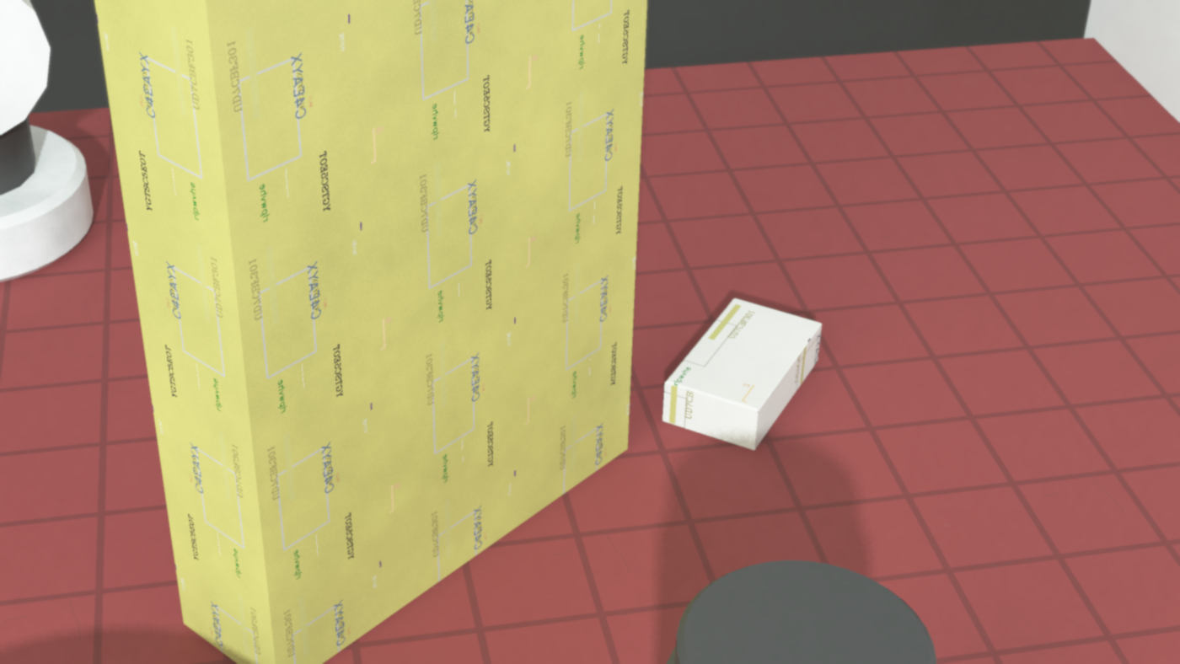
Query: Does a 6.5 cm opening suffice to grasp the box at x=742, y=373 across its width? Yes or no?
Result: yes
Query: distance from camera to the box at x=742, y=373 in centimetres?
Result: 78.9 cm
